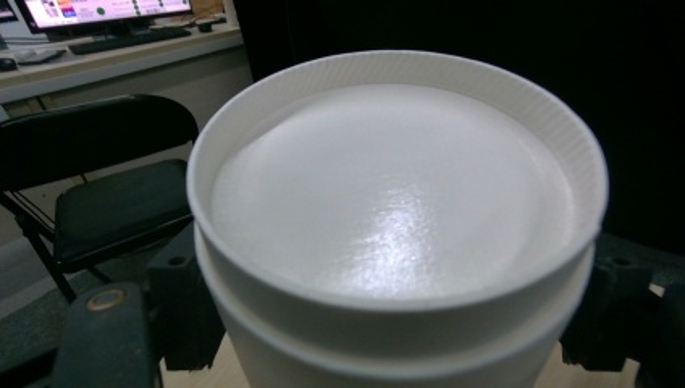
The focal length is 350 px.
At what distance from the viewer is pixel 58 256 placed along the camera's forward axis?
898 millimetres

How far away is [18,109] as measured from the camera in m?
1.114

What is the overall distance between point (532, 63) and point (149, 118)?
97.9cm

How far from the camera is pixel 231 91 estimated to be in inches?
66.01

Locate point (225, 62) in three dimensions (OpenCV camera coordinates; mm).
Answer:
(-539, -605, 1601)

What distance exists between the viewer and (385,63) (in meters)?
0.117

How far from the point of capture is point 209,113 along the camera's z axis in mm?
1628

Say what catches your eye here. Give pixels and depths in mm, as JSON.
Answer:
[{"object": "topmost cup", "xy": [396, 219], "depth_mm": 78}]

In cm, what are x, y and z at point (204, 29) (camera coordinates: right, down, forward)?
(-62.5, -74.2, 157.3)

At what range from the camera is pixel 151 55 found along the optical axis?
4.414 feet

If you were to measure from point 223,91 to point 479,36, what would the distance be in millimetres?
1154

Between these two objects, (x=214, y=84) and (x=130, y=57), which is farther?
(x=214, y=84)

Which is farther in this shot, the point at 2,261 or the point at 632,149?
the point at 2,261

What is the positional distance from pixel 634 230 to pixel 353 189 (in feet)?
4.268

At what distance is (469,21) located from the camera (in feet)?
3.176

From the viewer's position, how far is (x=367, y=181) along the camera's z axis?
0.086 m

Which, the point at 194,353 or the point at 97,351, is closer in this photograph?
the point at 97,351

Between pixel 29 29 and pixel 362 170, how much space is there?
1809mm
